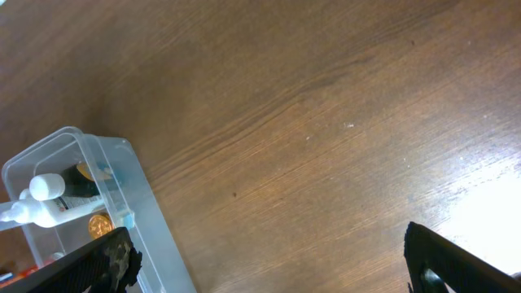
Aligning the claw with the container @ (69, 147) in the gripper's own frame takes 24.9 cm to the left and 7.4 cm down.
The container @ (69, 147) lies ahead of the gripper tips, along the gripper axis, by 23.7 cm.
